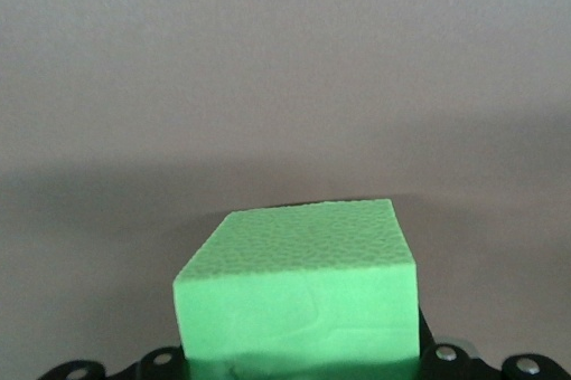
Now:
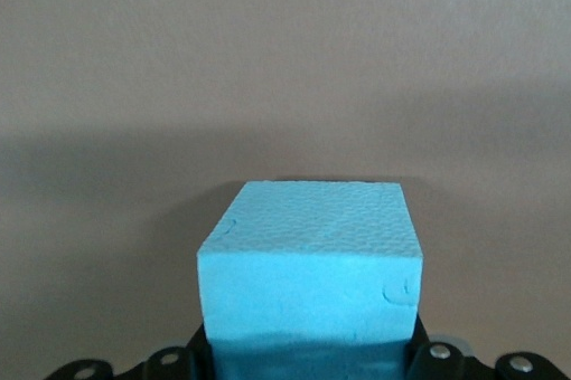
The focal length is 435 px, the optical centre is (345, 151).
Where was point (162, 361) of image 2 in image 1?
on the gripper
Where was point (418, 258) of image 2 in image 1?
moved
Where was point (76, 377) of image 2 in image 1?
on the gripper
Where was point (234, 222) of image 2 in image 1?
moved
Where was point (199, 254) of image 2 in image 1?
moved
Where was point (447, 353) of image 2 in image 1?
on the gripper
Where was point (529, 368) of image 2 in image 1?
on the gripper
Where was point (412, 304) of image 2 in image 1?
moved
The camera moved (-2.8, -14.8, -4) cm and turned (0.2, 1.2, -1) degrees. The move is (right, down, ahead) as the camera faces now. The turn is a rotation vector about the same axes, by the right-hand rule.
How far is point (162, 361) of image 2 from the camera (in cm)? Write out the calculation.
In image 1: it moves with the camera, so can't triangulate
Depth ≈ 11.0 cm
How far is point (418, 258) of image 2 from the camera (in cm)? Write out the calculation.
In image 1: it moved, so can't triangulate
Depth ≈ 10.8 cm
